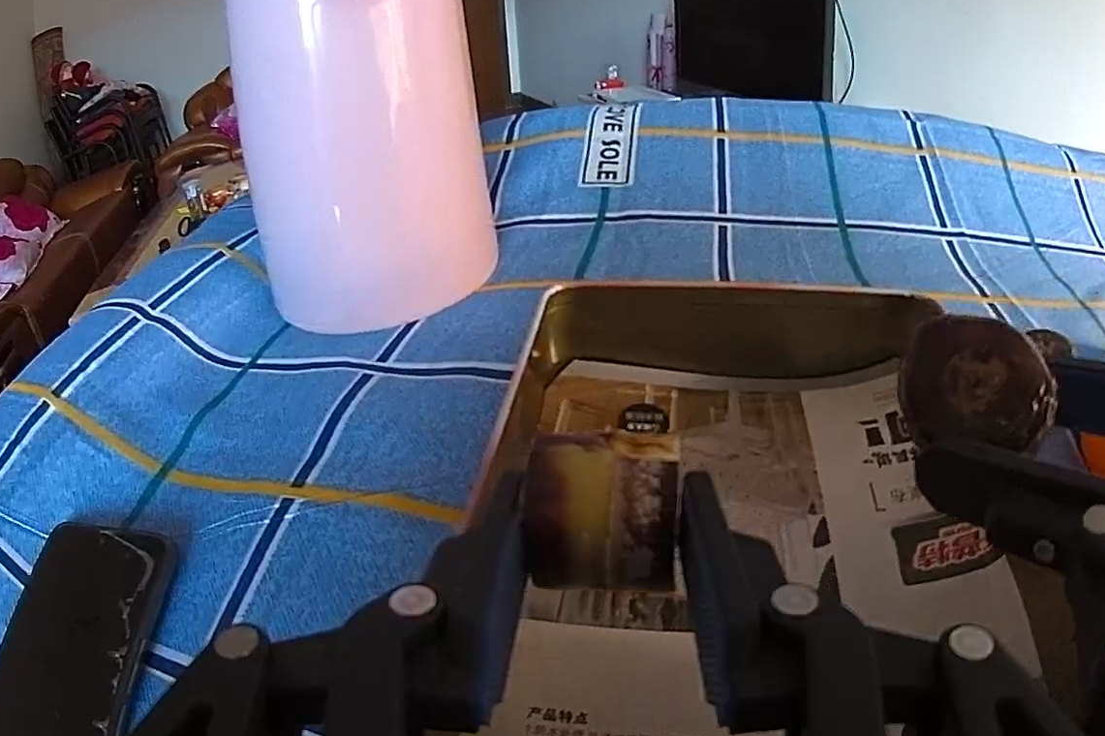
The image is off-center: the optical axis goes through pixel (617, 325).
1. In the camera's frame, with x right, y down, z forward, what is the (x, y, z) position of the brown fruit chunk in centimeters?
(0.0, 3.1, 10.3)
